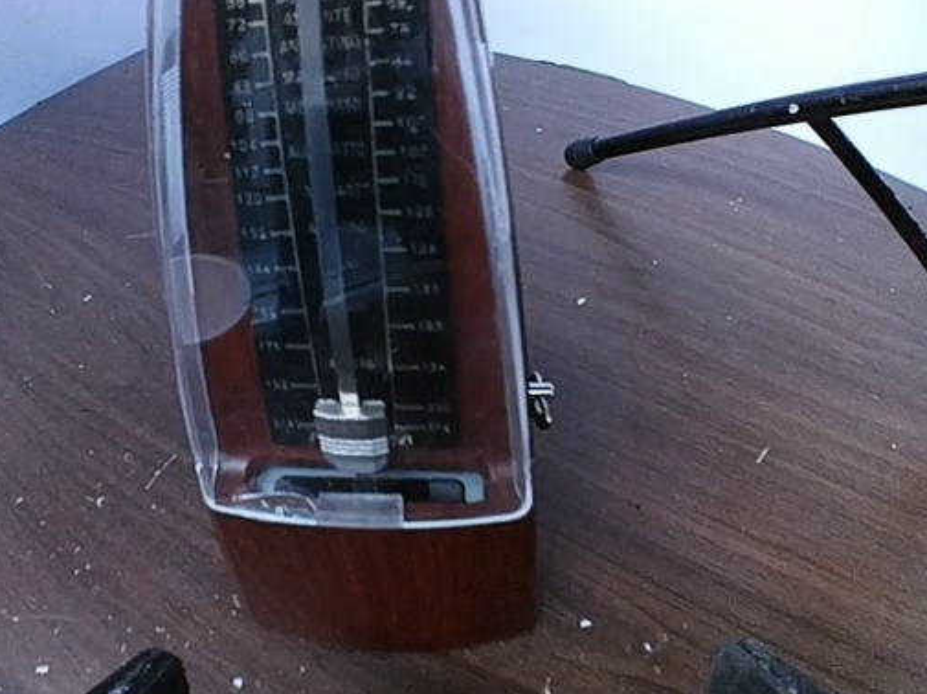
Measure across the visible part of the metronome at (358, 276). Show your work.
True size ≈ 7.5 cm
Edges: (167, 303), (515, 255)
Apparent size = √((515 − 167)² + (303 − 255)²) = 351 px
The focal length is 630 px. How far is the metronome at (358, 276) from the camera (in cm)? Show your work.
Distance = focal length × true size ÷ apparent size = 630 × 7.5 ÷ 351 = 13.5 cm
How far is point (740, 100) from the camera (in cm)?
43.7
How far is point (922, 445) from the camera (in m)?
0.22
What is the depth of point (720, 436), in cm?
22.8
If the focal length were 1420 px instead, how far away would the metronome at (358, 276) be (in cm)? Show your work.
Distance = focal length × true size ÷ apparent size = 1420 × 7.5 ÷ 351 = 30.3 cm
